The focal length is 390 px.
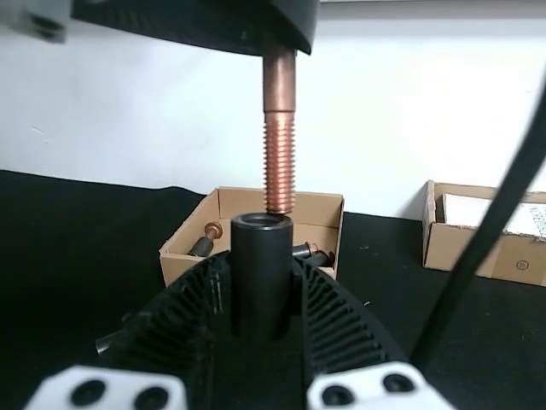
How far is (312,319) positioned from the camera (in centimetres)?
9.6

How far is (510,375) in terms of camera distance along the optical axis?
0.264 m

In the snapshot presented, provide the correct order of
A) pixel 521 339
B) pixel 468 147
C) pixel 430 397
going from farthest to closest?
pixel 468 147 → pixel 521 339 → pixel 430 397

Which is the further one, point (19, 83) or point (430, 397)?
point (19, 83)

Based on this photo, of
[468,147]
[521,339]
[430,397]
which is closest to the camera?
[430,397]

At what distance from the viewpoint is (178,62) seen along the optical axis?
18.54 inches

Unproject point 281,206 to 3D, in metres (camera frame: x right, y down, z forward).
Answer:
(0.004, 0.002, 0.127)

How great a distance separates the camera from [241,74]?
458mm

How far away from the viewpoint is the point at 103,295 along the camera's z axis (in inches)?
14.38

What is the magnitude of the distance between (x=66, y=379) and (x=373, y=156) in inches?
16.69

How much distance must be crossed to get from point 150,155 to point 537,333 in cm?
47.2

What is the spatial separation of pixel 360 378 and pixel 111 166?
0.552 m

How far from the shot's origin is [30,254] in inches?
17.32

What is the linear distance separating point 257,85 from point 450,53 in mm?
207

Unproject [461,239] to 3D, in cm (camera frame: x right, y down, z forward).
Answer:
(17.7, 3.7, 35.7)

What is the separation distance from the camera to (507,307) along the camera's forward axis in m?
0.325

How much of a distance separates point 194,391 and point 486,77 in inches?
16.49

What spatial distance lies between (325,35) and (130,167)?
321mm

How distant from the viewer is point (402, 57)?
1.319ft

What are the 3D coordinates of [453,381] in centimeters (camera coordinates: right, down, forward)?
(12.5, 12.3, 26.3)

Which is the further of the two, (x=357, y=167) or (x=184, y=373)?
(x=357, y=167)

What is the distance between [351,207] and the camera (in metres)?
0.492
